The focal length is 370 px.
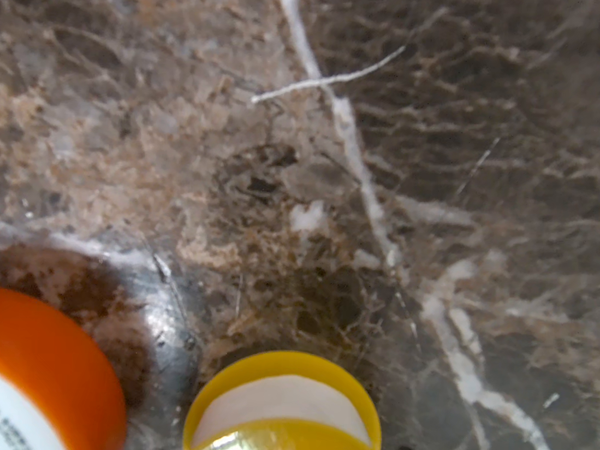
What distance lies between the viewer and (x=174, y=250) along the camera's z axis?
9.1 cm

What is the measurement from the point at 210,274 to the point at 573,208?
0.09m

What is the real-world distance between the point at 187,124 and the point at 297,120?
0.03m

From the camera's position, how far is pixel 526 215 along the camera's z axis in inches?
3.79

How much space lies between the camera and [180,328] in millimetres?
95

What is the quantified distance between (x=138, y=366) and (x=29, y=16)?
0.08 m

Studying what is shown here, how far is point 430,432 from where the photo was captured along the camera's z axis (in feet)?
0.35

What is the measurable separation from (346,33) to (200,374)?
87 millimetres

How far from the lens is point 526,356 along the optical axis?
0.10m

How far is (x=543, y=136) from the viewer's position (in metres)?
0.09

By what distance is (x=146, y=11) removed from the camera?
0.08 m

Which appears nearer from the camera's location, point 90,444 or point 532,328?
point 90,444

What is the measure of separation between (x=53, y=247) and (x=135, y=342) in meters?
0.03

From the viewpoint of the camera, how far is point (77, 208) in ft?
0.29

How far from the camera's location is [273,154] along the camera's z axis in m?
0.09

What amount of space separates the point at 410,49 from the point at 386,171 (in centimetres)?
2.5

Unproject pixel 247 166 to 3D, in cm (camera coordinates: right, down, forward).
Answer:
(-1.3, -1.3, 8.9)

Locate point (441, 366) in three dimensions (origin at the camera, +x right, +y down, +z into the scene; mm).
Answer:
(39, 37, 102)

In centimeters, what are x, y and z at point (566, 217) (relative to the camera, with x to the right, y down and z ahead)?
(6.7, -0.1, 9.7)
